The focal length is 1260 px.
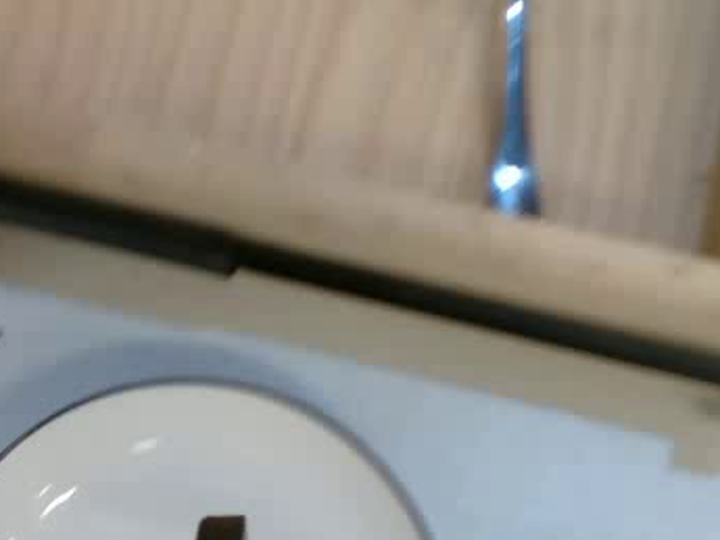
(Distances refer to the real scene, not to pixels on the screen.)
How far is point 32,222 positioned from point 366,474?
0.142 m

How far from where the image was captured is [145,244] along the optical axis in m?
0.405

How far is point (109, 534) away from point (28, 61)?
0.592 feet

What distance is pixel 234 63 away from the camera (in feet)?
1.570

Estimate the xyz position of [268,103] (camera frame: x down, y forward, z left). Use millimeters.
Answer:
(-63, 475, 34)

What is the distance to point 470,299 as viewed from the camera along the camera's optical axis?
0.400 m

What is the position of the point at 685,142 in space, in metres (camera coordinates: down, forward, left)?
(-0.046, 0.476, -0.119)

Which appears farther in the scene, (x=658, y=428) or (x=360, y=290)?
(x=658, y=428)

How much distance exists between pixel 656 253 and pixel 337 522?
5.98 inches

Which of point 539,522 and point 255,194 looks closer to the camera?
point 255,194

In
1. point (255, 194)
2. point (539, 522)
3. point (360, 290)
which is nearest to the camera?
point (255, 194)

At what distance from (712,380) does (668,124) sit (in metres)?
0.110

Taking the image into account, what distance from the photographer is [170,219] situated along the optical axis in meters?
0.396

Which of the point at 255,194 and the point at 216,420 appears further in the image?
the point at 216,420

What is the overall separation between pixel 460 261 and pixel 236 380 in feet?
0.415

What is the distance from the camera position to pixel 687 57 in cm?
48.3

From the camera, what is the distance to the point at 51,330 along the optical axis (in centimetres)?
47.0

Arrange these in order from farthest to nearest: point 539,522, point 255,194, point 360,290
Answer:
1. point 539,522
2. point 360,290
3. point 255,194

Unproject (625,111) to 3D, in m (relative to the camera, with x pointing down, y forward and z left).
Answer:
(-0.059, 0.478, -0.098)

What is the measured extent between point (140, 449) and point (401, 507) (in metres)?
0.095

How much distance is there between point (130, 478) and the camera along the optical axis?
446mm

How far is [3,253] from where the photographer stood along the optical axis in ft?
1.570

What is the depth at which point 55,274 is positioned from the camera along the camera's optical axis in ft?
1.563
